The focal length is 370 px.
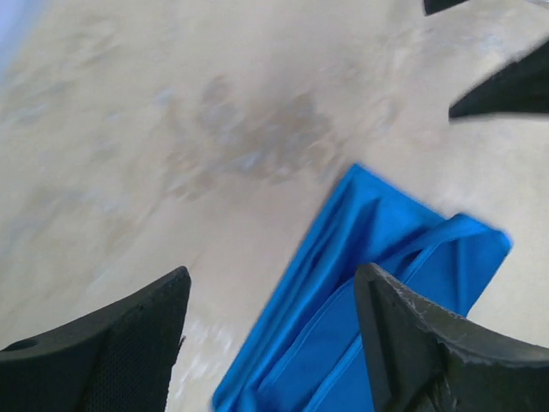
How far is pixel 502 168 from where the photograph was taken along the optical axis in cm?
35.7

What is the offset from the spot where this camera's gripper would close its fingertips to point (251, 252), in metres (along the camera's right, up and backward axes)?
(-0.022, -0.016, -0.192)

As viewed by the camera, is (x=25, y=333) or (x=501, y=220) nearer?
(x=25, y=333)

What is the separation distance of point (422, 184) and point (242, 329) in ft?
0.718

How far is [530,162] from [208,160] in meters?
0.323

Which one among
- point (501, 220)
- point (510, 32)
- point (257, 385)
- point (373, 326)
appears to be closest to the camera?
point (373, 326)

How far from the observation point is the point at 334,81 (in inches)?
14.37

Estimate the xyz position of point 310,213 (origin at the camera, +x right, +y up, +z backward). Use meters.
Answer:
(0.035, -0.007, -0.346)

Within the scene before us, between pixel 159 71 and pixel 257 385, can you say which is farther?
pixel 159 71

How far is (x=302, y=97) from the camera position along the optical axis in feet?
1.187

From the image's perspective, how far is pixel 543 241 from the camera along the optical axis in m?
0.347

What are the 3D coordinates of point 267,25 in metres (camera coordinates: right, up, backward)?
(-0.007, 0.181, -0.371)

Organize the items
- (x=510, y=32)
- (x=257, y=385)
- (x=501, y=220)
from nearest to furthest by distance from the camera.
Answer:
1. (x=257, y=385)
2. (x=501, y=220)
3. (x=510, y=32)

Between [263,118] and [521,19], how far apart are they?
302 millimetres

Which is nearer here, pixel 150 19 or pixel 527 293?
pixel 527 293

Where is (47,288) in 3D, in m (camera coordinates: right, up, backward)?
(-0.198, -0.072, -0.332)

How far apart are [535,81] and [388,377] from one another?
0.172m

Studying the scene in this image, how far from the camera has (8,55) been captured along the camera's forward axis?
0.361 m

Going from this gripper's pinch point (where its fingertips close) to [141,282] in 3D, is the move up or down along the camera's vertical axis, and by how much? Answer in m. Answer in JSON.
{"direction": "down", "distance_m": 0.042}

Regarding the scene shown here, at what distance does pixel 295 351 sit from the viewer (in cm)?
32.7

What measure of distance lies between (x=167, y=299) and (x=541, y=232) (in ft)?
1.236

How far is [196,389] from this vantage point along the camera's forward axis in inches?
12.71

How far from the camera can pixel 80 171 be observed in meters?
0.347

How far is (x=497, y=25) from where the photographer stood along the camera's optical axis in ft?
1.242

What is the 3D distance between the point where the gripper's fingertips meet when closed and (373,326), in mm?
42

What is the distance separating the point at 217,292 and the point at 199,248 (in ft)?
0.140

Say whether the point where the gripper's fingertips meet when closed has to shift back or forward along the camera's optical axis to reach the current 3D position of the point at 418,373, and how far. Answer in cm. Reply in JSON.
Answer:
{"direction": "back", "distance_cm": 6.0}
